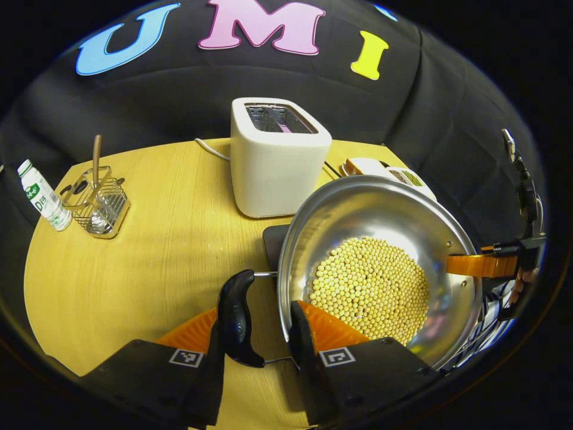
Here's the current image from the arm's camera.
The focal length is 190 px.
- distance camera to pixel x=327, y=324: 10 cm.
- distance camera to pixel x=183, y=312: 19 cm.
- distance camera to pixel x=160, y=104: 38 cm.
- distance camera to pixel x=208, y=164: 39 cm.
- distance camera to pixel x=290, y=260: 13 cm.
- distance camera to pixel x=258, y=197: 27 cm.
